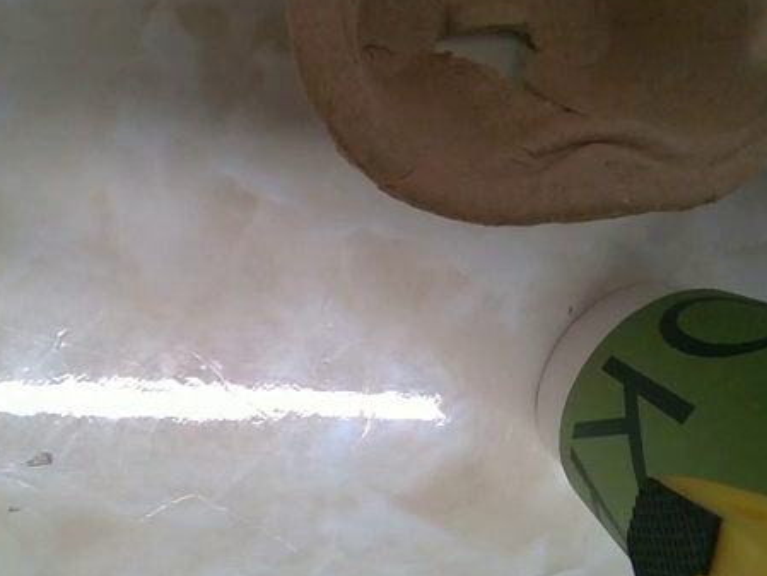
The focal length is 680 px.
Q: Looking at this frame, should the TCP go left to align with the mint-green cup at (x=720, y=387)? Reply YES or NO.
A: NO
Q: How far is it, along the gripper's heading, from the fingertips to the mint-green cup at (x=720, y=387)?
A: 0.038 metres or so.
